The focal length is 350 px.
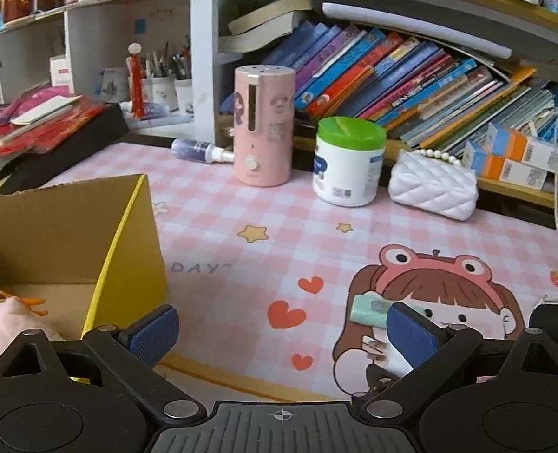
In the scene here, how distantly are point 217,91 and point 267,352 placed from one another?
419mm

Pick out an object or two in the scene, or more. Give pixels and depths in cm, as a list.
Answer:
- box [123,257]: 19.3 cm

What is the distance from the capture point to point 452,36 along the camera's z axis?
41.4cm

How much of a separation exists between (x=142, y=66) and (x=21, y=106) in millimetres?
317

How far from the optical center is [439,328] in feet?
0.34

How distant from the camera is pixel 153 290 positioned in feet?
0.85

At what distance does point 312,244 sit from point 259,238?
0.195ft

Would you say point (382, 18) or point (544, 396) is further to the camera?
point (382, 18)

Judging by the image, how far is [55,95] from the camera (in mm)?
652

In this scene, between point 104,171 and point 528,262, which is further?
point 104,171

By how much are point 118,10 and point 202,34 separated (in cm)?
47.6

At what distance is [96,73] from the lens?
71.6 cm

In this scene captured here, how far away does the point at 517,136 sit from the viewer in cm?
42.5

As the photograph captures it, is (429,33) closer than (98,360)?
No

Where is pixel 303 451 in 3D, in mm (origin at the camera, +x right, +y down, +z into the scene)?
(4, 37, 49)

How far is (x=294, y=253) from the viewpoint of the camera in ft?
1.21

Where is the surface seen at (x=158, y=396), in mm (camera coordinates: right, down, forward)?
(-25, 36, 64)

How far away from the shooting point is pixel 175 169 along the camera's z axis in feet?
1.72
